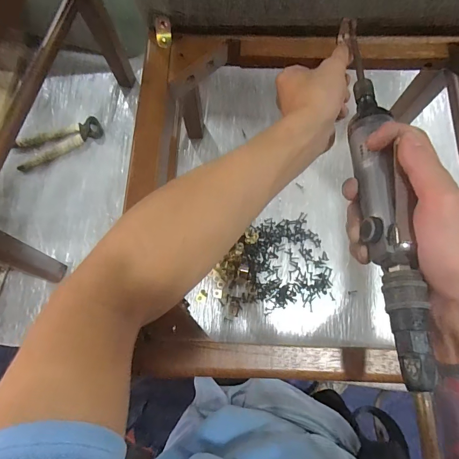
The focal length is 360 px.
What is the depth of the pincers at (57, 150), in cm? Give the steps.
Endpoints: (18, 165), (102, 136)
Real span ≈ 19.9 cm
Apparent span = sqrt((102 - 18)^2 + (165 - 136)^2) = 89 px
Depth = focal length * real span / apparent span = 360 * 19.9 / 89 = 80.5 cm
